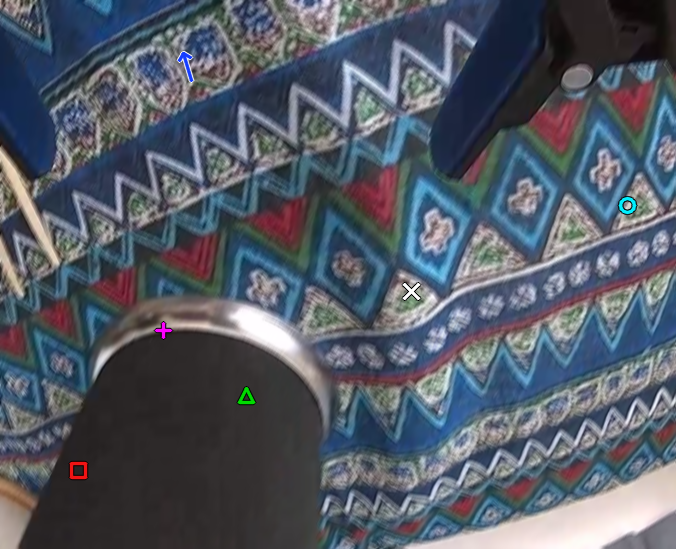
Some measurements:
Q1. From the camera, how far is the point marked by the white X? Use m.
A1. 0.176

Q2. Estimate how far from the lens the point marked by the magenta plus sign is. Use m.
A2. 0.175

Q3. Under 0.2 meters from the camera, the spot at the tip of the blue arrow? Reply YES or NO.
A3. YES

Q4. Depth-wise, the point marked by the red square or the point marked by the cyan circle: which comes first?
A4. point marked by the red square

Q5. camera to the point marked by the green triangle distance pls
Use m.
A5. 0.156

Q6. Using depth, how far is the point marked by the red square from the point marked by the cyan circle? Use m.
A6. 0.225

